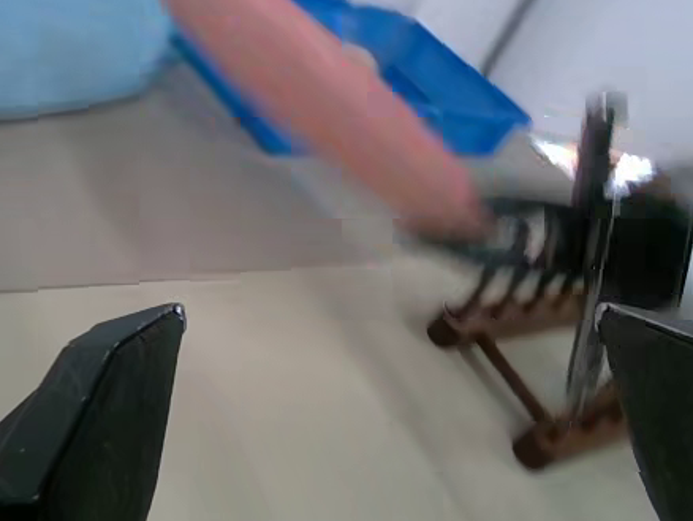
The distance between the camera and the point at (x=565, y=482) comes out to fourteen inches.
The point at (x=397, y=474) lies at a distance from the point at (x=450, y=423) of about two inches.
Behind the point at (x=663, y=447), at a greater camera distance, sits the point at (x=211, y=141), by sixteen inches.
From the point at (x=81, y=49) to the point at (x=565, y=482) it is sixteen inches.
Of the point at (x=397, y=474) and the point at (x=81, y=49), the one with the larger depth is the point at (x=81, y=49).
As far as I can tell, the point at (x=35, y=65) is fifteen inches from the camera.
